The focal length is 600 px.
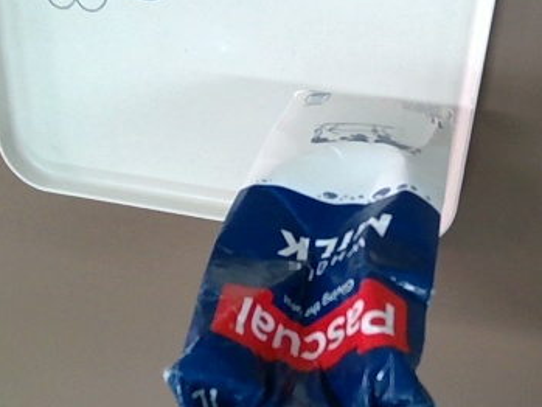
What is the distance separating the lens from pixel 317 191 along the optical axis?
0.187 meters

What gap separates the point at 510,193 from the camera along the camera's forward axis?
0.354m

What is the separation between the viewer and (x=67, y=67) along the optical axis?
1.332ft

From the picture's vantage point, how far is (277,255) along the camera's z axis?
0.543 ft

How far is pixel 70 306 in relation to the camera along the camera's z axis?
0.492 meters

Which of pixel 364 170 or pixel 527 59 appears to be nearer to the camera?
pixel 364 170

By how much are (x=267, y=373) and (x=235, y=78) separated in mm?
268

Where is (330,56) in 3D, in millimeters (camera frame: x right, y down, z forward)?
(35, -87, 352)

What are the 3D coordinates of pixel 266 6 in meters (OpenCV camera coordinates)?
(-0.002, -0.115, 0.351)

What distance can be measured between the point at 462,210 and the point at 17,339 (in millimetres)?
375

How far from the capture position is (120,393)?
517mm

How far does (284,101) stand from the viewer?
1.219 ft

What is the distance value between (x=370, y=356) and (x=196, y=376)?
3.6 centimetres

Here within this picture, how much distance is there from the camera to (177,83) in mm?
388

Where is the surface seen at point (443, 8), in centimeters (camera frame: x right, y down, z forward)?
(9.6, -10.8, 32.1)

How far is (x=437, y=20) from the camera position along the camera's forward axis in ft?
1.066

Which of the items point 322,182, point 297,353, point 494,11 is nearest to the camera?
point 297,353

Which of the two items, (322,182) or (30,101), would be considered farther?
(30,101)

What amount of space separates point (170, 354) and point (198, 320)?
361mm

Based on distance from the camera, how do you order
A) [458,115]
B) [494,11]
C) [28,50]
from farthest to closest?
[28,50], [458,115], [494,11]

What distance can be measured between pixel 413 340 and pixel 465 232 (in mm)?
260

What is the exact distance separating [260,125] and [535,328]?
0.744 ft

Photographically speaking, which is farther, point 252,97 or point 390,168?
point 252,97
